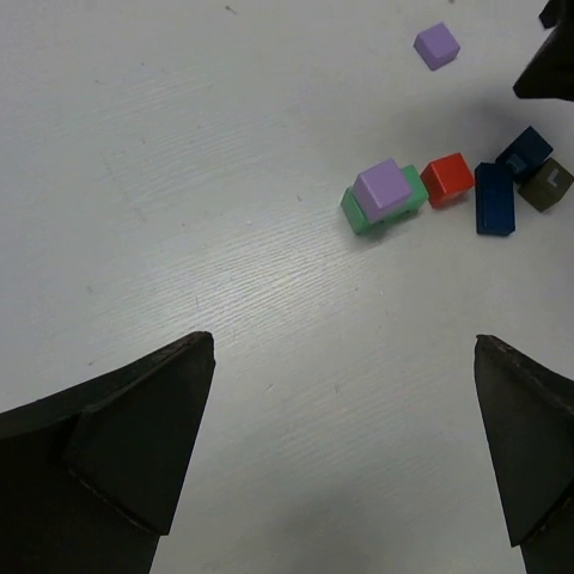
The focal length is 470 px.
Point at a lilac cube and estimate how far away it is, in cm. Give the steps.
Position in the image: (437, 47)
Endpoints: (426, 30), (448, 63)
Size in the image = sqrt((448 - 426)^2 + (63 - 30)^2) = 40 px
True size ≈ 3.4 cm
Depth = focal length * true size / size in the image = 470 * 3.4 / 40 = 40.0 cm
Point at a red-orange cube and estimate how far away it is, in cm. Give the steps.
Position in the image: (447, 178)
Endpoints: (427, 189), (468, 166)
Size in the image = sqrt((468 - 427)^2 + (189 - 166)^2) = 47 px
True size ≈ 3.7 cm
Depth = focal length * true size / size in the image = 470 * 3.7 / 47 = 37.0 cm
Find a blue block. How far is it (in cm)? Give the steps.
Position in the image: (495, 209)
Endpoints: (493, 164), (496, 234)
Size in the image = sqrt((496 - 493)^2 + (234 - 164)^2) = 70 px
True size ≈ 6.2 cm
Depth = focal length * true size / size in the image = 470 * 6.2 / 70 = 41.6 cm
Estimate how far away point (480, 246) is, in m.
0.397
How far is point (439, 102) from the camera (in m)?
0.418
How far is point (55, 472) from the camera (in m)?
0.073
